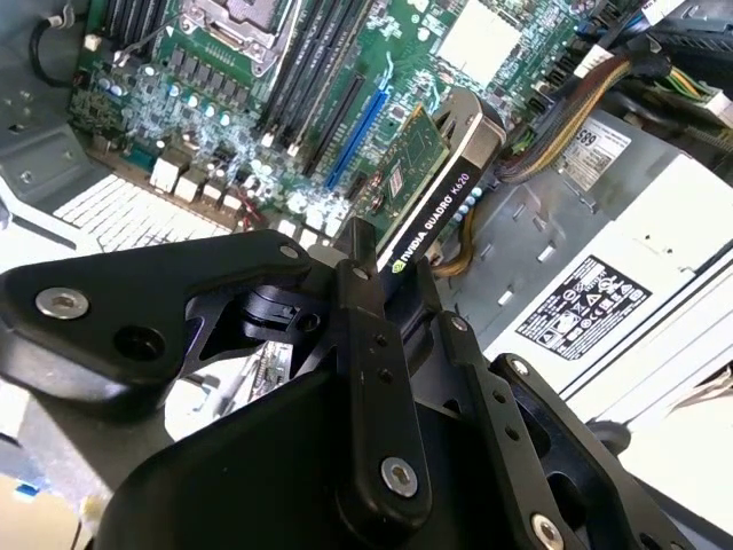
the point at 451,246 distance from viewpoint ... 39 centimeters
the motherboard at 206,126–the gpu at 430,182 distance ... 28 centimeters
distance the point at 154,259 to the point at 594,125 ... 30 centimeters
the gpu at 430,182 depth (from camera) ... 13 centimeters
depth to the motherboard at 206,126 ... 36 centimeters
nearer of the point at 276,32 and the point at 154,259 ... The point at 154,259
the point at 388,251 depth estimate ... 14 centimeters
